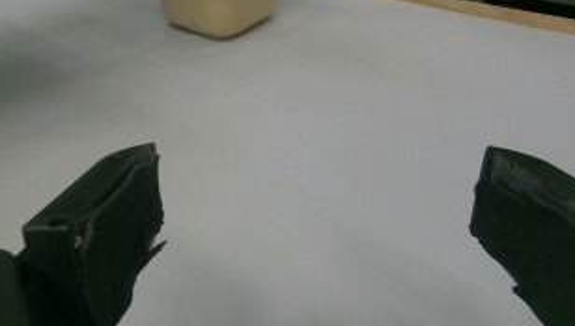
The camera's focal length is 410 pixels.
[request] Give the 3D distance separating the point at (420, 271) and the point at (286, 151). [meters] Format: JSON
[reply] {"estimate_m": 0.096}
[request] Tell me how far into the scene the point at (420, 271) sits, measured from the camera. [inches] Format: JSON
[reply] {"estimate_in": 6.9}
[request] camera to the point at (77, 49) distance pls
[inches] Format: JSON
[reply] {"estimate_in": 12.9}
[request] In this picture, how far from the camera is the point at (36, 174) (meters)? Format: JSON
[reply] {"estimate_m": 0.217}
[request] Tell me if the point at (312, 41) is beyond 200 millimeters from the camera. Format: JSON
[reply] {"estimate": true}
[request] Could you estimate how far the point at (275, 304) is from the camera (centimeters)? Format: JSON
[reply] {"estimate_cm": 16.3}
